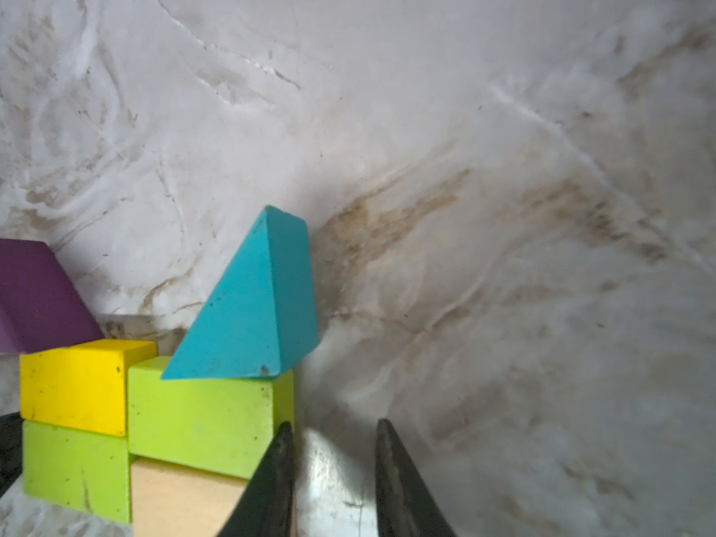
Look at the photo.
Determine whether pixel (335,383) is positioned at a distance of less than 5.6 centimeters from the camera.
no
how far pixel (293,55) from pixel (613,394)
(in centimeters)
It's about 13.8 centimeters.
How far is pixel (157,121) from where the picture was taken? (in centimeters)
About 11.9 centimeters.
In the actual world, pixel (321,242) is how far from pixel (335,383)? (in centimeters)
It comes to 4.5 centimeters.
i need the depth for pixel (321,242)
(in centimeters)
Depth: 10.3 centimeters.
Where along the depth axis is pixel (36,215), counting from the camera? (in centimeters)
Looks like 13.6 centimeters.
